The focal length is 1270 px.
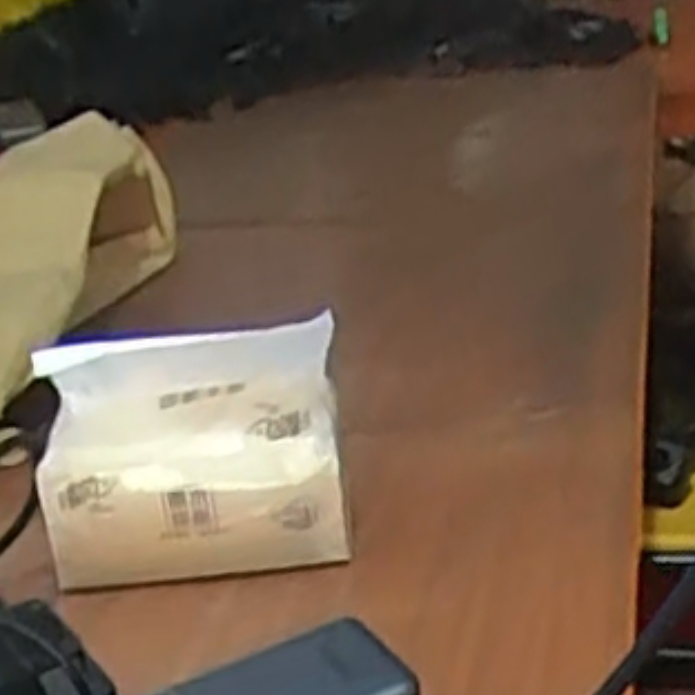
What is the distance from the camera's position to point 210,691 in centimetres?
42.9

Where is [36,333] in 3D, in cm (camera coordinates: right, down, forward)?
(-18.4, -0.8, 76.5)

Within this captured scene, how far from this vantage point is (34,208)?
2.771 ft

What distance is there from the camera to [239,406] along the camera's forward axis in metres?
0.577

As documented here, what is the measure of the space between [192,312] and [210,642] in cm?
49.5

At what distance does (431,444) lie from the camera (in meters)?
0.692

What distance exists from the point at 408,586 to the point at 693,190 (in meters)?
1.962

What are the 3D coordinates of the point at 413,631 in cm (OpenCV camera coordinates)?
(2.8, 12.0, 53.0)

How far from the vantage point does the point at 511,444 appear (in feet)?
2.225

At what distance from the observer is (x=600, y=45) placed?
5.558 feet

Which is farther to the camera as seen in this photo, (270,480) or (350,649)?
(270,480)

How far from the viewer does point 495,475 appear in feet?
2.114

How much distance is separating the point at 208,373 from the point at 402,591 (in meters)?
0.135

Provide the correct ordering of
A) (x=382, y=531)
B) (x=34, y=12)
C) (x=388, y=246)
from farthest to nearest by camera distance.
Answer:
(x=34, y=12) > (x=388, y=246) > (x=382, y=531)

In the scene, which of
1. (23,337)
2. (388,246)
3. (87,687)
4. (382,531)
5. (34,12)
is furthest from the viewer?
(34,12)

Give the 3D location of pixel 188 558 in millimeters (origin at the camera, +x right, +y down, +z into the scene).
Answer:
(-72, 95, 571)

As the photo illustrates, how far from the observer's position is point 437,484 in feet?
2.095

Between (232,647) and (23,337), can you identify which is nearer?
(232,647)

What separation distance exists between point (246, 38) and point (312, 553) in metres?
1.129

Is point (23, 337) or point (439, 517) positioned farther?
point (23, 337)

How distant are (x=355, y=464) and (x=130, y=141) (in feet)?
1.338

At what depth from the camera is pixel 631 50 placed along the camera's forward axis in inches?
66.65

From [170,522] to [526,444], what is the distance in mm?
208
